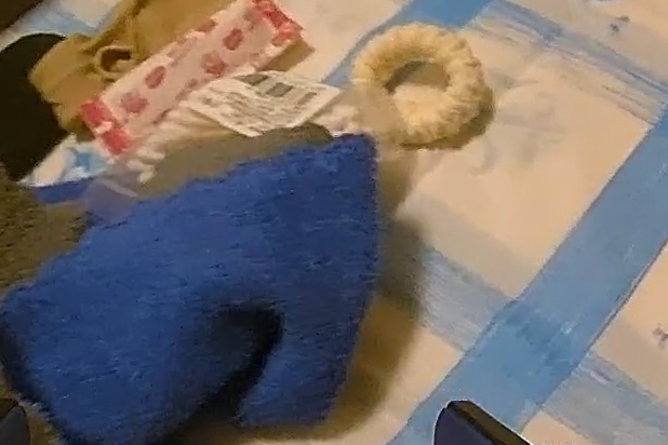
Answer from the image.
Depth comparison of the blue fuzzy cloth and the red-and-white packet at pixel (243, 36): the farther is the red-and-white packet.
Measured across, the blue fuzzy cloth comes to 107mm.
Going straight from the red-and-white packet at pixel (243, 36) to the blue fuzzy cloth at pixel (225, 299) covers 147mm.
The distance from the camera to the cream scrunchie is 270mm.
